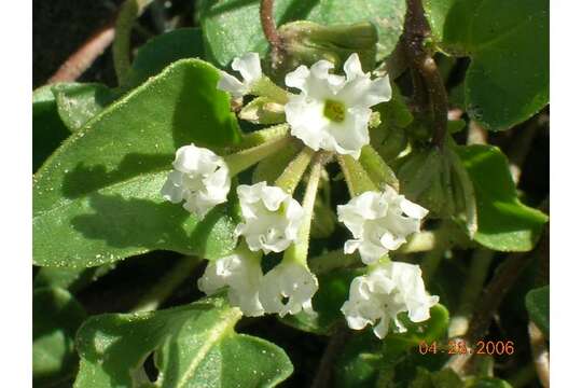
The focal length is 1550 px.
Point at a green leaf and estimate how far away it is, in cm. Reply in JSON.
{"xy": [134, 174], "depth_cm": 15.3}
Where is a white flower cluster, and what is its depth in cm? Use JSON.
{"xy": [285, 217], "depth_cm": 14.0}
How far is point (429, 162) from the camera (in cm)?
16.4
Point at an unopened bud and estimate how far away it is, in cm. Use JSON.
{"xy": [327, 43], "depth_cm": 15.9}
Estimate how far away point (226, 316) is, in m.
0.163
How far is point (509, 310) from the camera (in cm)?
18.5
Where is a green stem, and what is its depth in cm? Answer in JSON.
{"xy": [308, 213], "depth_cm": 14.4}
